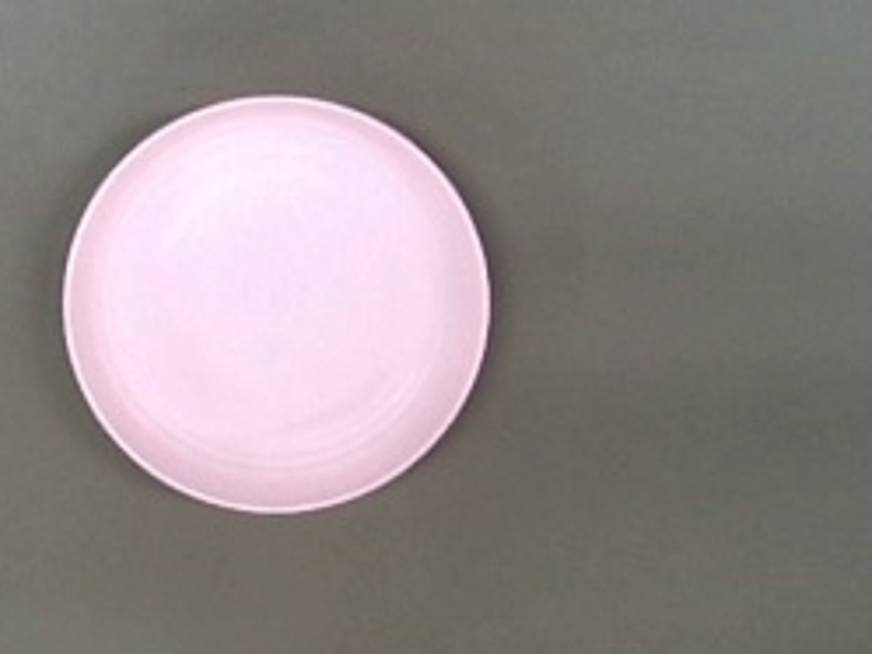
**From what you can see, is the pink plate at (274, 302) narrow enough to fit between fingers opened to 40 centimetres? (Y/N)**
Y

**answer left or right: which way must the pink plate at (274, 302) move to be horizontally centred in the image?**
Right

